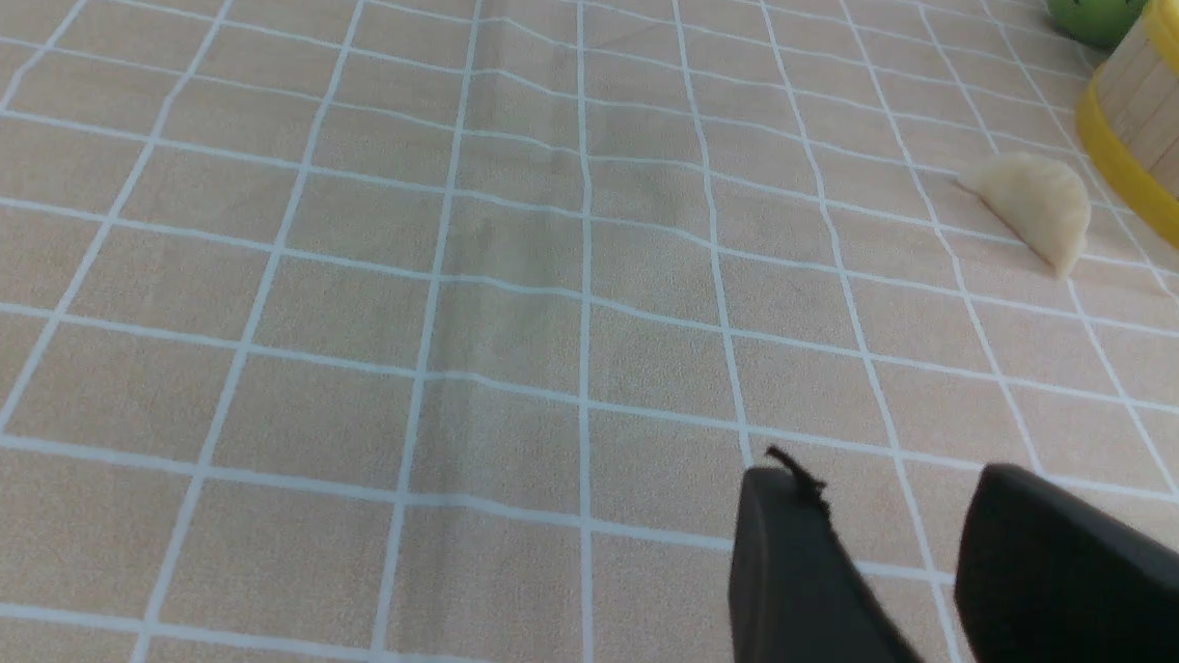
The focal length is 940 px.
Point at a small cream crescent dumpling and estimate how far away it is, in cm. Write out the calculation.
Position in the image: (1032, 208)
Opposite edges: (994, 157), (1086, 242)
Span in the image = √((1086 − 994)² + (242 − 157)²) = 125 px
Physical span ≈ 5.6 cm
Distance from the camera = focal length × physical span / span in the image = 940 × 5.6 / 125 = 42.1 cm
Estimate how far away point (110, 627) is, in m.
0.194
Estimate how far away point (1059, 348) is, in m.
0.345
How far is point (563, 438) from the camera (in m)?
0.259
